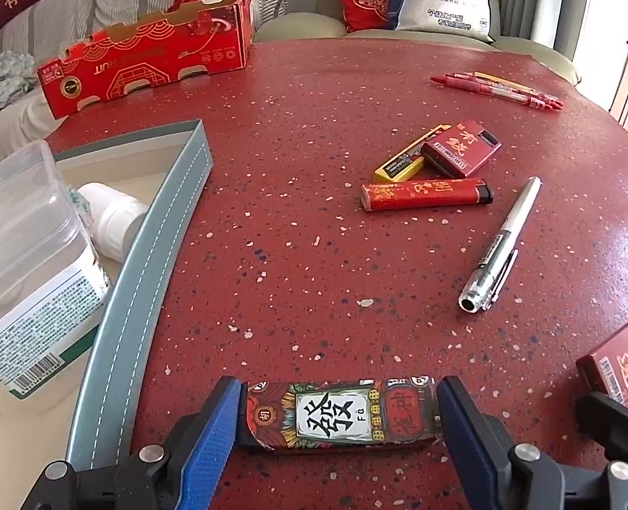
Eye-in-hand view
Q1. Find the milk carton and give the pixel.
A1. Not in view.

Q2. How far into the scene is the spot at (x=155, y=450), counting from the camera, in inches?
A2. 2.8 inches.

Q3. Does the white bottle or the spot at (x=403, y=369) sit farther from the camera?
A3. The white bottle.

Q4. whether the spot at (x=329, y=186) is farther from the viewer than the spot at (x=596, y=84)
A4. No.

